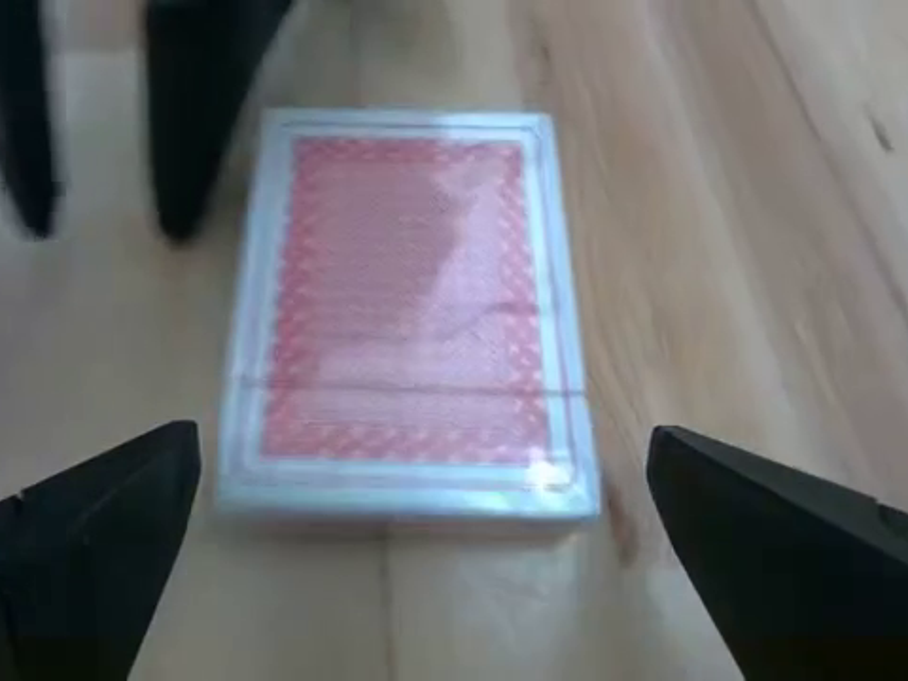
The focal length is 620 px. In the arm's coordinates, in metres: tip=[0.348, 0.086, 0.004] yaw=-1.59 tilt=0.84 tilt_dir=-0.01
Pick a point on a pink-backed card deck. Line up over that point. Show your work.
Pink-backed card deck: at (409, 311)
Spot straight below the gripper: (428, 448)
Offset right in the image ≈ -0.003 m
Offset up in the image ≈ 0.028 m
Image right, in the arm's axes = (cos(yaw), sin(yaw)) = (cos(-1.59), sin(-1.59)) = (-0.019, -1.000)
Image up, in the arm's axes = (-sin(yaw), cos(yaw)) = (1.000, -0.019)
Move = offset right · image right + offset up · image up = -0.003 · (-0.019, -1.000) + 0.028 · (1.000, -0.019) = (0.028, 0.002) m
Goal = tip + move = (0.348, 0.086) + (0.028, 0.002) = (0.376, 0.088) m
Distance to move = √(0.028² + 0.002²) = 0.028 m
Lined up before moving (within 0.02 m)? 0.028 ≥ 0.02, so no
